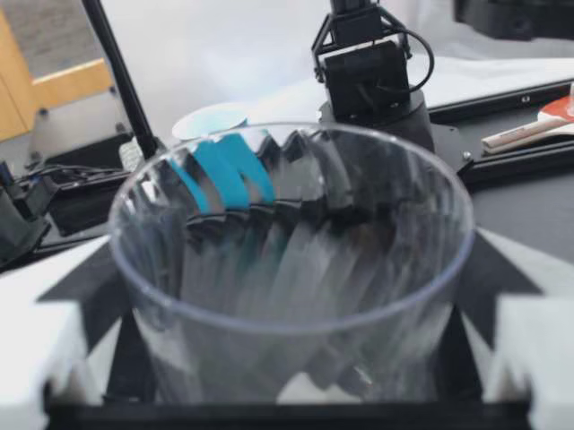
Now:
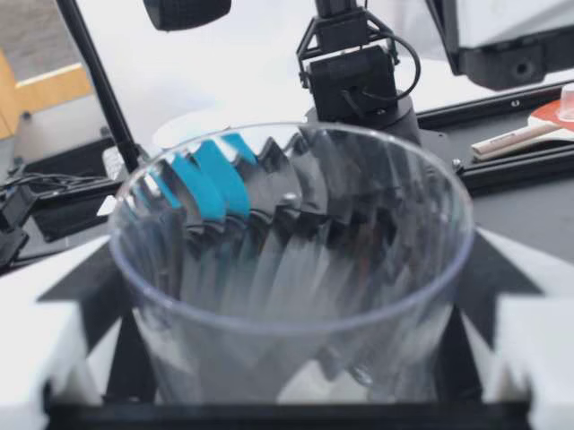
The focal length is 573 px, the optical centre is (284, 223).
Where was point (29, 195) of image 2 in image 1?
[51, 186]
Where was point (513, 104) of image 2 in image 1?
[523, 99]
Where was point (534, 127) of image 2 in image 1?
[543, 122]
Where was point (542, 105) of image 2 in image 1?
[551, 101]
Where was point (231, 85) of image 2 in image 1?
[247, 80]
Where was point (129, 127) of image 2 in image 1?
[148, 121]
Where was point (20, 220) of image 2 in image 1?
[42, 209]
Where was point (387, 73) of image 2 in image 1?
[400, 67]
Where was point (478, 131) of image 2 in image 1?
[489, 125]
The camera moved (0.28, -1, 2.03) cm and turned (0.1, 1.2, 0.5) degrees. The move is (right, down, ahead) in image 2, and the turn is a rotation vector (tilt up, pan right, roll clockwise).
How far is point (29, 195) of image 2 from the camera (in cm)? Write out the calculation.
Same point in image 1: (51, 186)
Lens distortion: small
Corrected for the turn = (51, 186) rotated by (-0.1, -1.2, -0.5) degrees = (37, 189)
Parallax in x = 37 - 29 = 8 px, too small to triangulate
Estimated depth: about 80.9 cm
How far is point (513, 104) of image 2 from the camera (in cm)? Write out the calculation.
Same point in image 1: (523, 99)
Lens distortion: small
Corrected for the turn = (523, 99) rotated by (-0.1, -1.2, -0.5) degrees = (508, 99)
Parallax in x = 508 - 513 = -5 px, too small to triangulate
Estimated depth: about 74.1 cm
